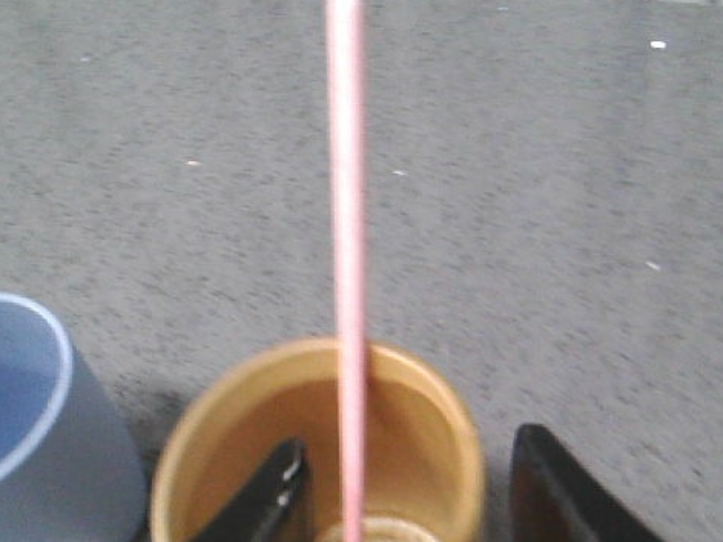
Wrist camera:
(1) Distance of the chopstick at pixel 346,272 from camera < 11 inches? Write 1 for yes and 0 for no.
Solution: 1
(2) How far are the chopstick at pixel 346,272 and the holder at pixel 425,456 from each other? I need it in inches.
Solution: roughly 3.0 inches
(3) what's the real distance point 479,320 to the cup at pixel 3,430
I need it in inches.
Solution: That's roughly 8.3 inches.
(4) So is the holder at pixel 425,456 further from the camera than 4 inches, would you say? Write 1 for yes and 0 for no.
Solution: 1
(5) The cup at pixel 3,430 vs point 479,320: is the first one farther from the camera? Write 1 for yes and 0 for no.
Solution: 0
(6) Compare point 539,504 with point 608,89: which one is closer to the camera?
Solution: Going with point 539,504.
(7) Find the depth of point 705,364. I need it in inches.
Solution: Somewhere near 13.2 inches.
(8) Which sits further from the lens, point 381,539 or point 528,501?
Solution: Point 381,539 is deeper.
